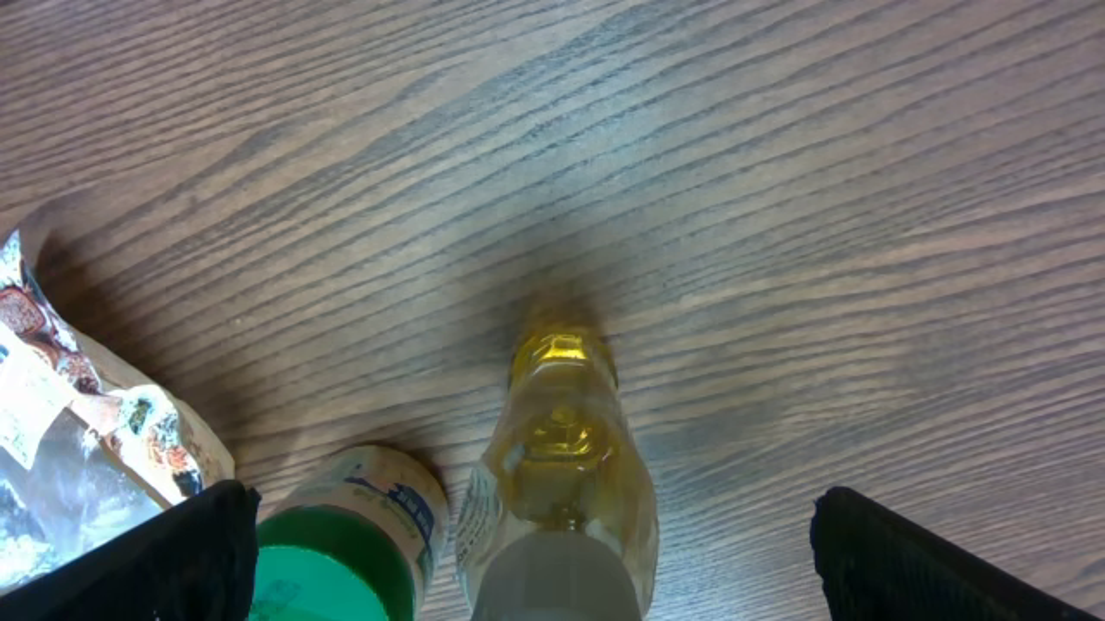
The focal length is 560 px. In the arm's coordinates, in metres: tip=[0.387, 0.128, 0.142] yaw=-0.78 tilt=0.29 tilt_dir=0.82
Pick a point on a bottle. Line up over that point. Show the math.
Bottle: pixel (558, 532)
Spot straight below the gripper: (547, 474)
Gap right in the picture: about 0.002 m
Gap up in the picture: about -0.005 m
Picture right, in the arm's axes = (cos(yaw), sin(yaw)) = (cos(-0.78), sin(-0.78)) = (0.711, -0.703)
Picture up, in the arm's axes = (-sin(yaw), cos(yaw)) = (0.703, 0.711)
Move = gap right * picture right + gap up * picture up = 0.002 * (0.711, -0.703) + (-0.005) * (0.703, 0.711) = (-0.002, -0.005) m
New position = tip + move = (0.387, 0.128) + (-0.002, -0.005) = (0.385, 0.123) m
Distance to move = sqrt((-0.002)^2 + (-0.005)^2) = 0.005 m
Lined up already (within 0.02 m)? 0.005 < 0.02, so yes
